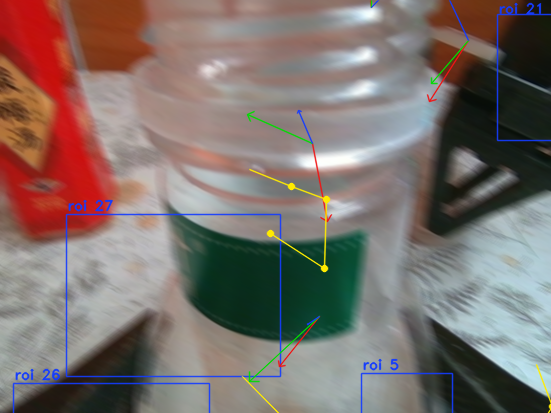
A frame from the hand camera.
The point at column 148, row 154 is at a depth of 36.9 cm.
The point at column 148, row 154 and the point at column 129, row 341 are 32.0 cm apart.
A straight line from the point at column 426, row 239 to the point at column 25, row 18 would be 26.6 cm long.
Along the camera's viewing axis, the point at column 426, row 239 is 25.0 cm out.
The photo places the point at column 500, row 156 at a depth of 18.8 cm.
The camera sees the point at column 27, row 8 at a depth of 18.8 cm.
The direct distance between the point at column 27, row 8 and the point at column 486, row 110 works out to 23.9 cm.
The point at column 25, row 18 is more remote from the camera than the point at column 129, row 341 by 11.5 cm.
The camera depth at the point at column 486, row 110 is 18.3 cm.
